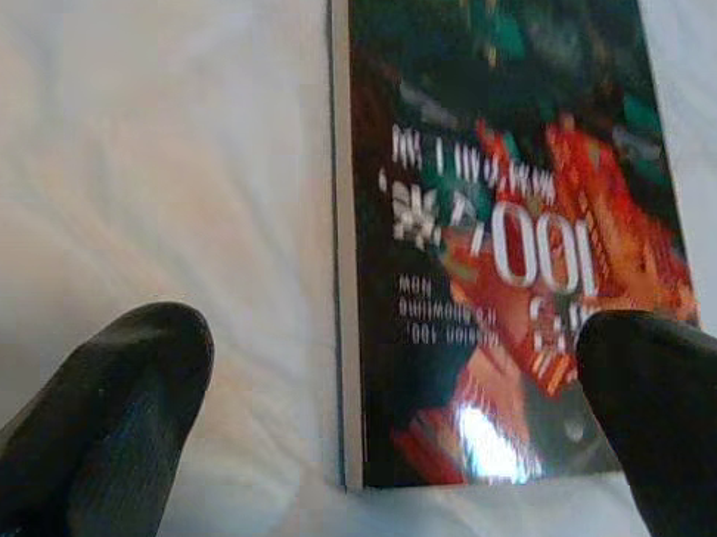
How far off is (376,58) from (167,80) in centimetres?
6.0

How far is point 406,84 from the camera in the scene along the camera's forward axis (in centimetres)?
17.6

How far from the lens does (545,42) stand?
0.699 ft

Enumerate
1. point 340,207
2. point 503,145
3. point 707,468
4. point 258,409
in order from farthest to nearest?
point 503,145, point 340,207, point 258,409, point 707,468

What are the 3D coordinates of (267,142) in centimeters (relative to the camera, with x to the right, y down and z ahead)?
(-2.4, -3.3, 15.8)

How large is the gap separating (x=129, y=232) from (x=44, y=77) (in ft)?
0.134

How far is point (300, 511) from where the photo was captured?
13.8cm

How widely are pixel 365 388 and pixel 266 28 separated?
102 millimetres

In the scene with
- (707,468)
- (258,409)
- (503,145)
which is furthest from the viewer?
(503,145)

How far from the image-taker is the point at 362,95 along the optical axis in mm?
168

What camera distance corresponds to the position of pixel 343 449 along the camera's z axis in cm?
14.6

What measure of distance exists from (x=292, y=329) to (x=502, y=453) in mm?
66

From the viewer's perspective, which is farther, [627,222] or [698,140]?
[698,140]

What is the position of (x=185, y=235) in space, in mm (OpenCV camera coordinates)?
(-41, -8, 141)

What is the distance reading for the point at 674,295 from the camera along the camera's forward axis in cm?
21.6

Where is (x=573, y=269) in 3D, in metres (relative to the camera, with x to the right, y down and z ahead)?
(0.068, 0.000, 0.192)

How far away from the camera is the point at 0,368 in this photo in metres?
0.117

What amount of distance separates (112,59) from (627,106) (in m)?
0.183

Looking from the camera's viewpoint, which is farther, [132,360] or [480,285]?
[480,285]

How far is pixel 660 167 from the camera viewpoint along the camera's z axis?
231mm

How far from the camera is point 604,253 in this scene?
20.1 cm

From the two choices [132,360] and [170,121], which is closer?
[132,360]
